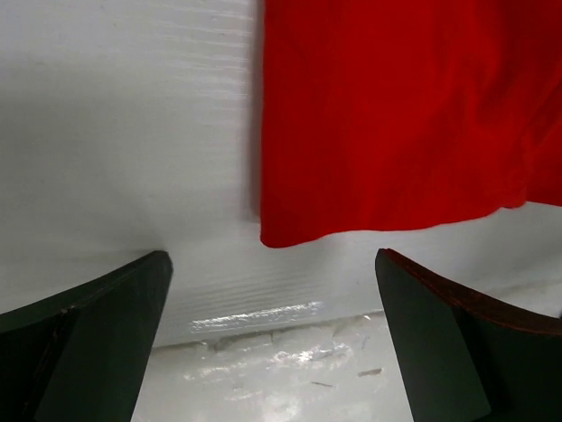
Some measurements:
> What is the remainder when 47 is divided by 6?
The remainder is 5.
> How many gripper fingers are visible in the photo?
Two gripper fingers are visible.
> farther from camera: the surface at (463, 300) than the spot at (257, 317)? Yes or no?
No.
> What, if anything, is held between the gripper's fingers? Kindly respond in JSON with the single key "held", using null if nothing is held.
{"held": null}
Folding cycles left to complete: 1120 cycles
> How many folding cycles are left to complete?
1120 cycles
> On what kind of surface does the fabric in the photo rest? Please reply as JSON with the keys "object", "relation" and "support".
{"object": "red fabric", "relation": "on", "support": "white surface"}
